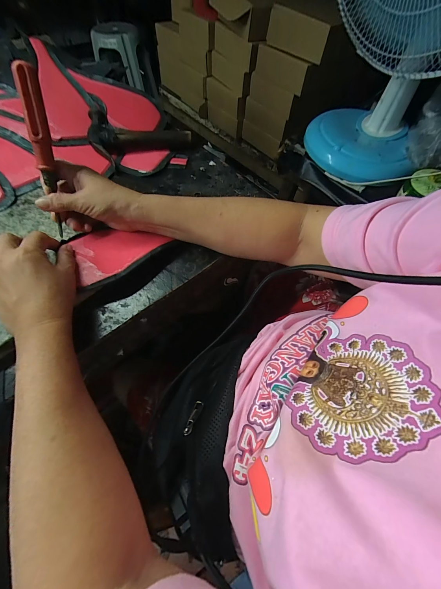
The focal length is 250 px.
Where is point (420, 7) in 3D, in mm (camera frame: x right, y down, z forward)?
(297, -426, 357)

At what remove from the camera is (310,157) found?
2.100ft

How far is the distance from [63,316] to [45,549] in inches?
6.87

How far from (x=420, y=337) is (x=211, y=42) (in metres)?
1.148

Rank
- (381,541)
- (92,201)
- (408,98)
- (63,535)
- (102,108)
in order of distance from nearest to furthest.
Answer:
1. (381,541)
2. (63,535)
3. (92,201)
4. (102,108)
5. (408,98)

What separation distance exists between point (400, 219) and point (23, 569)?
1.168ft

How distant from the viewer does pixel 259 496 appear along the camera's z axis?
0.605 feet

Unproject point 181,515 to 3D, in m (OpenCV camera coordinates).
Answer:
(-0.041, 0.235, 0.266)

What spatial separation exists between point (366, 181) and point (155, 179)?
0.488 m

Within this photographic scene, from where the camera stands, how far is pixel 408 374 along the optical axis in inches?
7.00

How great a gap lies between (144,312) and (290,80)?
832 mm

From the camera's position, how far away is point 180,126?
1.228 meters

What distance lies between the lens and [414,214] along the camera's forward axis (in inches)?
8.06

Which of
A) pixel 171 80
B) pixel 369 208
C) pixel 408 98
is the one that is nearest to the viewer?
pixel 369 208

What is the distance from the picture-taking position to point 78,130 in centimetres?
44.1

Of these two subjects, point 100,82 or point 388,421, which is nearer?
point 388,421

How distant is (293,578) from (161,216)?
0.324 m

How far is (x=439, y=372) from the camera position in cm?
16.6

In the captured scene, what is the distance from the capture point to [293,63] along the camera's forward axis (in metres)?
0.689

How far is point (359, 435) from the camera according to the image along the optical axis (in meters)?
0.167

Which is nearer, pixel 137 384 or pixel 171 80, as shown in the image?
pixel 137 384

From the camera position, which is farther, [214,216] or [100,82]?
[100,82]

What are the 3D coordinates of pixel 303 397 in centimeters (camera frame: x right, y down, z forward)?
(6.8, 8.3, 20.0)
